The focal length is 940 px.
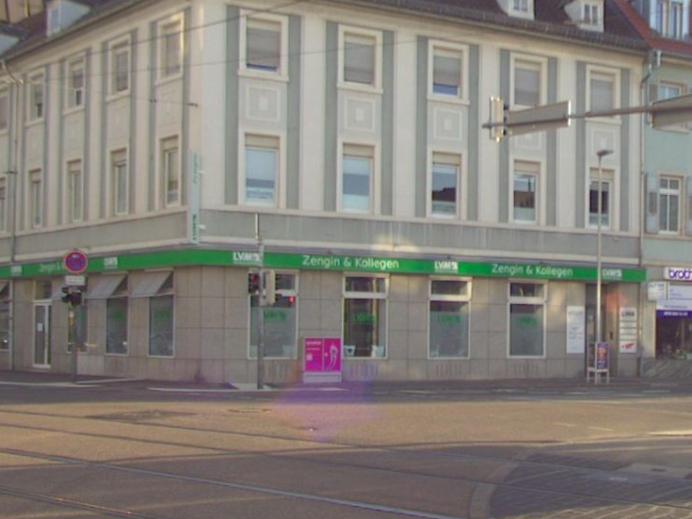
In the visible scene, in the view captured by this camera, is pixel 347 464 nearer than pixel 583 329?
Yes

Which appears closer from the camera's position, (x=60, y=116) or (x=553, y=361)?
(x=553, y=361)

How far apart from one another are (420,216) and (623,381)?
8.58 metres

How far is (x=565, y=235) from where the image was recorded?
30856 millimetres

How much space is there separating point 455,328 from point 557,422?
45.4ft

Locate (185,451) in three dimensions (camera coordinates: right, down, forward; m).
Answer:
(-1.85, 2.19, 11.20)

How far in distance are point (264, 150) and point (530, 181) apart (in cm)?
896

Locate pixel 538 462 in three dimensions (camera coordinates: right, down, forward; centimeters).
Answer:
(216, 221, 1028)

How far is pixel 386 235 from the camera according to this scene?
95.0 ft

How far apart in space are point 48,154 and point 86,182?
112 inches

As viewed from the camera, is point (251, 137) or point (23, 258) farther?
point (23, 258)

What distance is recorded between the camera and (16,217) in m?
36.0

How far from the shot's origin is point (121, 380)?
96.6 feet

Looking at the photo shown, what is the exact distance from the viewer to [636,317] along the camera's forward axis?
31.6 metres

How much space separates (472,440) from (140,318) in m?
18.5

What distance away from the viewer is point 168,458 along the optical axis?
34.8 feet

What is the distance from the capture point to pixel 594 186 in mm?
31749

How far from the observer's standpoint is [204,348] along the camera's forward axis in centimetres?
2699

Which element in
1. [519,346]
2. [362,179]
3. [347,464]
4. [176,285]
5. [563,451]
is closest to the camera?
[347,464]

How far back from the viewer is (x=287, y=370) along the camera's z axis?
27.7 meters

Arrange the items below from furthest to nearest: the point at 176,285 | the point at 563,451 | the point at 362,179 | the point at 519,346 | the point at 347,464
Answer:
the point at 362,179, the point at 519,346, the point at 176,285, the point at 563,451, the point at 347,464

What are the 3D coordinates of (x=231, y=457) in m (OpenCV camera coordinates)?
(-1.26, 2.17, 10.72)

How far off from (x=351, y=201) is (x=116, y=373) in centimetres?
903
